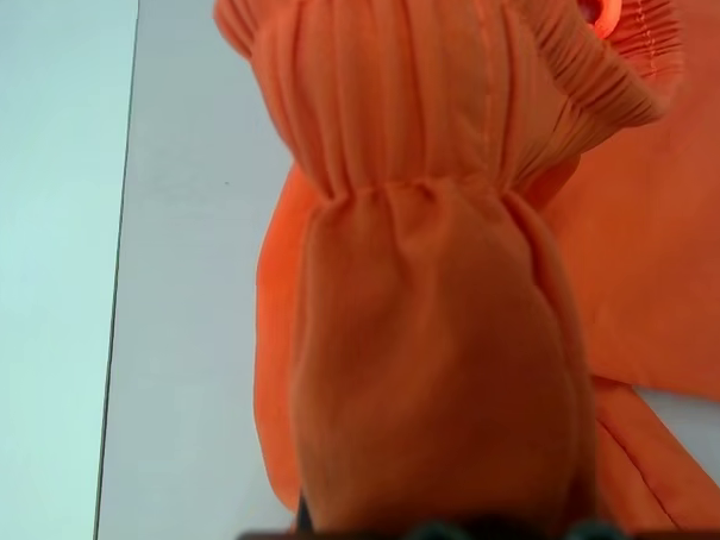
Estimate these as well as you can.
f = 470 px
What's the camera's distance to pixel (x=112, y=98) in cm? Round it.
40
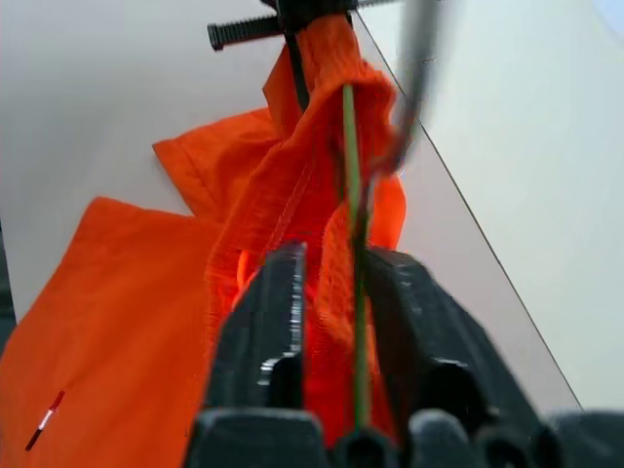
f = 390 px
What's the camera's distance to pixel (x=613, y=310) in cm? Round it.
37
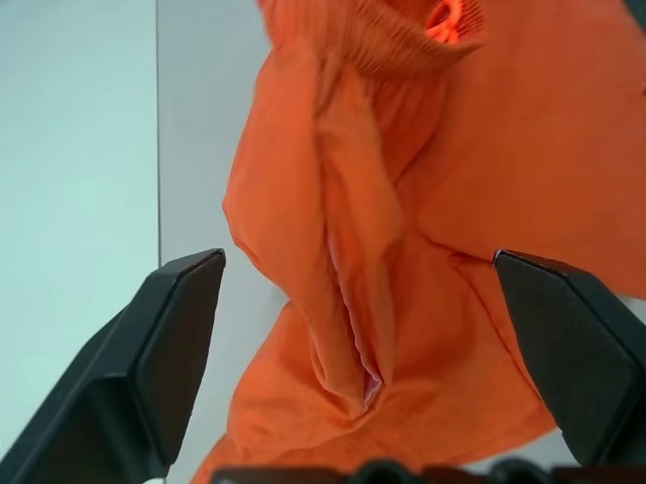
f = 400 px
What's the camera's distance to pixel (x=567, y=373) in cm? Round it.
8
